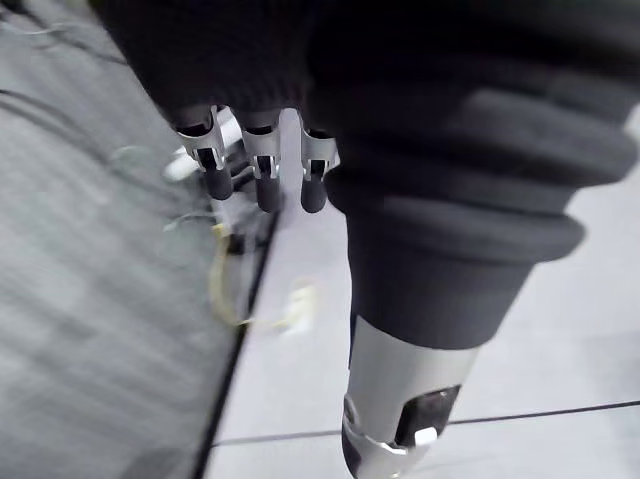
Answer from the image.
Query: Does point (603, 394) or point (207, 127) sit farther from the camera?
Result: Of point (603, 394) and point (207, 127), the more remote from the camera is point (603, 394).
Query: Does point (387, 254) or point (261, 354) sit farther from the camera?
Result: Of point (387, 254) and point (261, 354), the more remote from the camera is point (261, 354).
Query: Does point (119, 336) or point (544, 368) sit farther from the camera?
Result: Of point (119, 336) and point (544, 368), the more remote from the camera is point (119, 336).
Query: Work out how far point (55, 143) is from the camera's viewpoint.
Result: The distance from the camera to point (55, 143) comes out to 69.0 cm.
